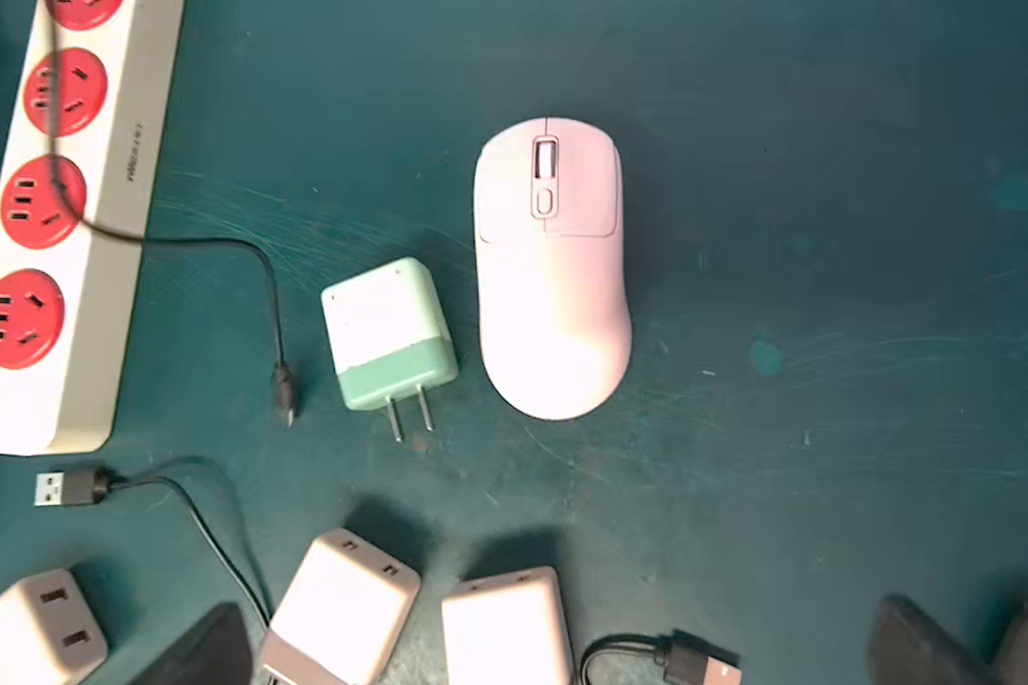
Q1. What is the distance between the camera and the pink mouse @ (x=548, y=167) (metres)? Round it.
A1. 0.25 metres

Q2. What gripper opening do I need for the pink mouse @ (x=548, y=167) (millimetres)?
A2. 55 millimetres

